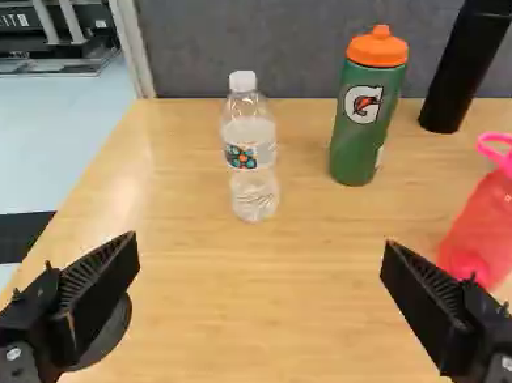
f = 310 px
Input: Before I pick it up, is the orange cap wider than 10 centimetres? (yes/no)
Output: No.
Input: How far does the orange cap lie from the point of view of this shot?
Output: 34.9 centimetres.
